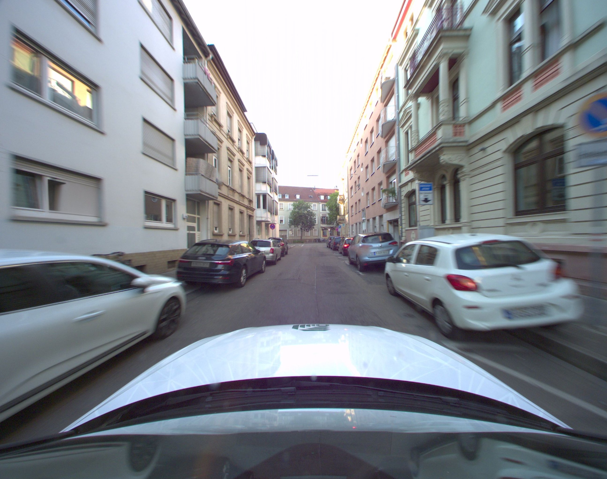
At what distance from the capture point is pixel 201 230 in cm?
1313

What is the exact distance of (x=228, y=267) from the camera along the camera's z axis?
6505 mm

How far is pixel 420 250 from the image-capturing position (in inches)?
173

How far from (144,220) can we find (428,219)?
12432mm

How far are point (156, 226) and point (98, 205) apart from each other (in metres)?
2.26

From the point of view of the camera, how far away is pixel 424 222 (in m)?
11.8

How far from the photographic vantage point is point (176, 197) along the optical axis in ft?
33.9

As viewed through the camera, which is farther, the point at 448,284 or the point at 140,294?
the point at 448,284

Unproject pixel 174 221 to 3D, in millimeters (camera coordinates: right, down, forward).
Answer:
(-6050, -739, 10339)

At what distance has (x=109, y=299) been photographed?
8.49ft

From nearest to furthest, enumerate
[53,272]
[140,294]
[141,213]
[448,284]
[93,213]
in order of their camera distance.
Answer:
[53,272]
[140,294]
[448,284]
[93,213]
[141,213]

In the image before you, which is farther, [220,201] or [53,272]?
[220,201]

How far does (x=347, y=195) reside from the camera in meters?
38.2

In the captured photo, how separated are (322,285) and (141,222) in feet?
22.3

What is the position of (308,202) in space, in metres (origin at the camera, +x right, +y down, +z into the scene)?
(0.27, -9.32, 60.95)

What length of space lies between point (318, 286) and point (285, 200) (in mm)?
59909

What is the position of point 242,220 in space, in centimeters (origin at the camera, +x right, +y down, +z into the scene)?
(-576, -152, 2016)

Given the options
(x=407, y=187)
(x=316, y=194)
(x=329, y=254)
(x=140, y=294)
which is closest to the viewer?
(x=140, y=294)

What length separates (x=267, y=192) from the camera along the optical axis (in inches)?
962

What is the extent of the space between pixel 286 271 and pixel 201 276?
4.24m

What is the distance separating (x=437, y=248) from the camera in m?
3.79

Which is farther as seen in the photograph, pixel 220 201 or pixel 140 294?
pixel 220 201

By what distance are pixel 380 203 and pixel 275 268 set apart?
459 inches
